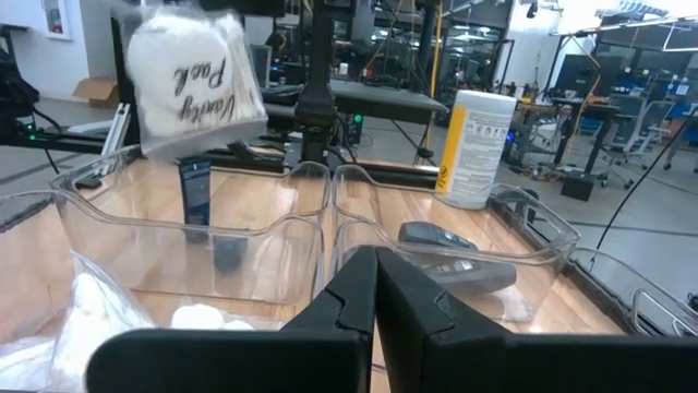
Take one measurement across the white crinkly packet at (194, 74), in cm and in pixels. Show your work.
Actual size ≈ 8.4 cm
Endpoints: (135, 91), (251, 59)
Size in the image = √((251 - 135)² + (91 - 59)²) = 120 px
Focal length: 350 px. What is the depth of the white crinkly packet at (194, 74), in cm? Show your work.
Distance from the camera = focal length × actual size / size in the image = 350 × 8.4 / 120 = 24.5 cm
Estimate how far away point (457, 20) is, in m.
4.39
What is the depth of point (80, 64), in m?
4.22
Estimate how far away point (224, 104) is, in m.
0.26
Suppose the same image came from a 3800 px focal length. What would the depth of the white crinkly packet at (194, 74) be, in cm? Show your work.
Distance from the camera = focal length × actual size / size in the image = 3800 × 8.4 / 120 = 266.0 cm
